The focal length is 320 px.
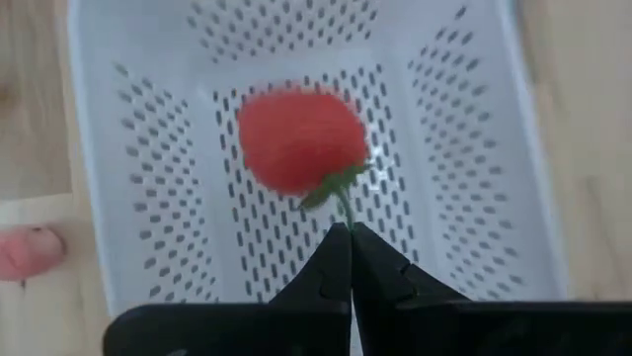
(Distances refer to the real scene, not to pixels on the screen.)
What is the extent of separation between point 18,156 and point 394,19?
0.758ft

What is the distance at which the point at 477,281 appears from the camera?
0.15 meters

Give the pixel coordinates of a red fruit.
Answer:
(301, 139)

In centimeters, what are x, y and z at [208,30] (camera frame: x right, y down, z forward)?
(-5.2, -7.2, 15.4)

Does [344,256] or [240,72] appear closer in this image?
[344,256]

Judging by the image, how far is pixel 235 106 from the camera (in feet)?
0.62

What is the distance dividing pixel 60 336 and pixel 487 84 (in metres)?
0.26

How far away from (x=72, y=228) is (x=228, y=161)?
102 millimetres

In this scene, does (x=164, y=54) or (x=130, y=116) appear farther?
(x=164, y=54)

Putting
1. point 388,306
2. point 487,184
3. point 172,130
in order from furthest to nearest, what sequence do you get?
1. point 172,130
2. point 487,184
3. point 388,306

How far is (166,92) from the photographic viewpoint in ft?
0.50

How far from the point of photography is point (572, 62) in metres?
0.20

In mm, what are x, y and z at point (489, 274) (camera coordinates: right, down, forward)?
(78, 43, 143)

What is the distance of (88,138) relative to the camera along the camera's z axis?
104 millimetres

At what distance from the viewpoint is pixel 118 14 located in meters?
0.12

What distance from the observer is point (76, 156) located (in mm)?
191

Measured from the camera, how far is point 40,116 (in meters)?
0.19

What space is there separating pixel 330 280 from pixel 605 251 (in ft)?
0.72
